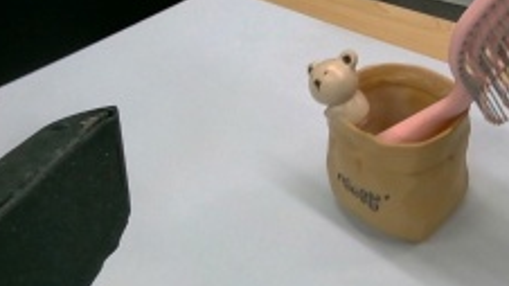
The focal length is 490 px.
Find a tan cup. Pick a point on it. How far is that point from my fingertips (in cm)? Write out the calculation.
Where the fingertips would meet: at (359, 127), depth ≈ 11.2 cm
Tan cup: at (402, 167), depth ≈ 24.2 cm
Ahead = object depth - fingertip depth = 24.2 - 11.2 = 13.0 cm
Right of the fingertips ≈ 3.2 cm
Down from the fingertips ≈ 3.0 cm
Distance = sqrt(ahead^2 + right^2 + down^2) = sqrt(13.0^2 + 3.2^2 + 3.0^2) = 13.7 cm
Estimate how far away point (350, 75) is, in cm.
25.3
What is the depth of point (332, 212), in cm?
30.7
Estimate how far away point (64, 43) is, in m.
1.272
